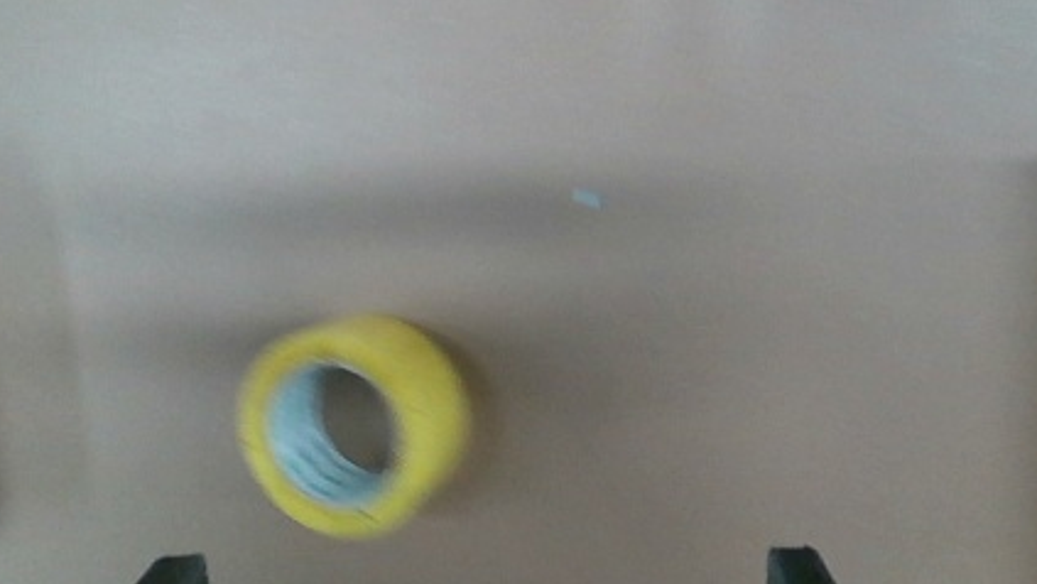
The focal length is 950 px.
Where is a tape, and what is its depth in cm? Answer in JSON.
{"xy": [425, 415], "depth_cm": 47.9}
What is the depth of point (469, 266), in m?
0.51
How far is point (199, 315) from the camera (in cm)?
55.3
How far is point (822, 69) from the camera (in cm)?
44.6
